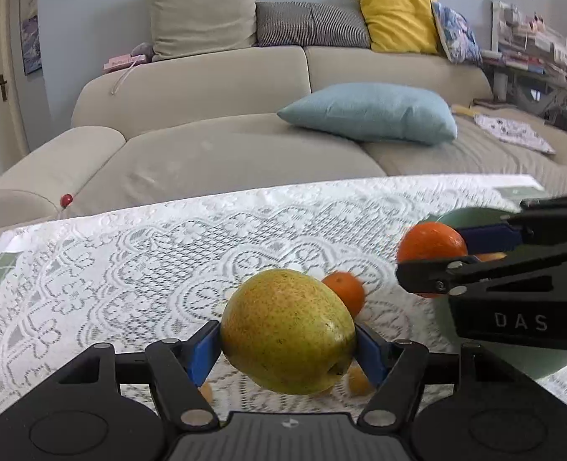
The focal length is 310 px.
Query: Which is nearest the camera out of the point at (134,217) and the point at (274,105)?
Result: point at (134,217)
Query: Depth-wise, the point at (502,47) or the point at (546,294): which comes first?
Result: point at (546,294)
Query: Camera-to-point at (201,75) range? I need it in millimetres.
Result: 1076
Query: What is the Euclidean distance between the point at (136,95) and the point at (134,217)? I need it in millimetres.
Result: 835
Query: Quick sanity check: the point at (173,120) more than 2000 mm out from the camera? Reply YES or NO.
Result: NO
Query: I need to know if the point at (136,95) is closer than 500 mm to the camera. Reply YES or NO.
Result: NO
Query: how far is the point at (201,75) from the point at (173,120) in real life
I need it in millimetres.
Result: 209
